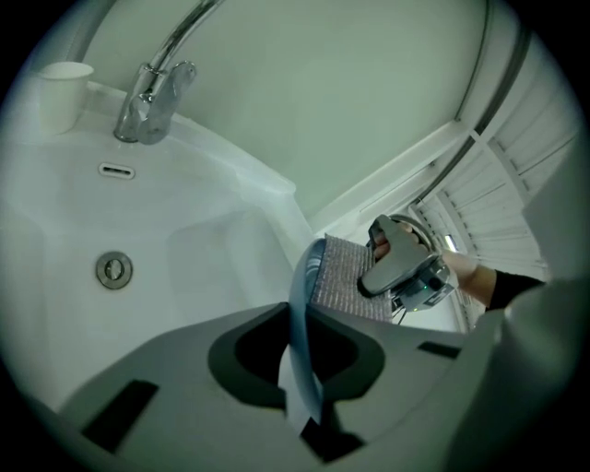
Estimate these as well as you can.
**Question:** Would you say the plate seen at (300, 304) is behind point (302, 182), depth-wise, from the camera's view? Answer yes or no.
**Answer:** No

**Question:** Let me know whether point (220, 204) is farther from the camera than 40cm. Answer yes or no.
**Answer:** No

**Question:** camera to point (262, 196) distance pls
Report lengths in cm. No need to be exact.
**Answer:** Around 41cm

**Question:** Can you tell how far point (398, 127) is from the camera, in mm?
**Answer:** Around 617mm

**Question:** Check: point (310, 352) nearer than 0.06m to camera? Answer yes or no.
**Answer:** No

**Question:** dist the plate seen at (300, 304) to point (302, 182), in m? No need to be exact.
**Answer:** Around 0.78m

